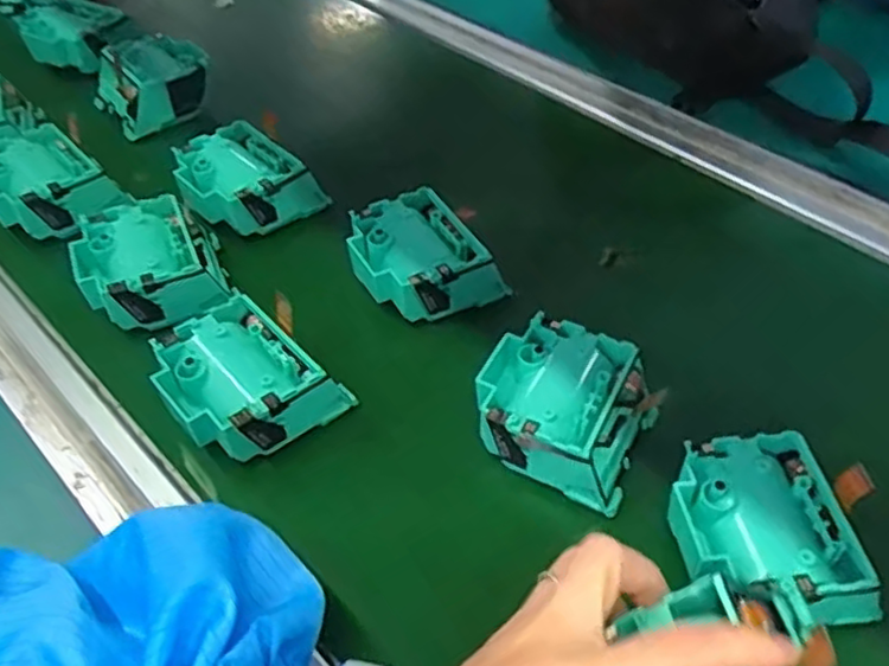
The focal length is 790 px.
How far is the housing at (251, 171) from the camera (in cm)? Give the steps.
Edges: (186, 203), (298, 158)
Actual size ~ 7.9 cm
Size in pixels = sqrt((298 - 186)**2 + (203 - 158)**2) = 121 px
Depth = focal length * actual size / size in pixels = 790 * 7.9 / 121 = 51.6 cm
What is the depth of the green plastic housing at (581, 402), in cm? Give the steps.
Edges: (487, 359), (651, 428)
Actual size ~ 8.7 cm
Size in pixels = sqrt((651 - 487)**2 + (428 - 359)**2) = 178 px
Depth = focal length * actual size / size in pixels = 790 * 8.7 / 178 = 38.6 cm
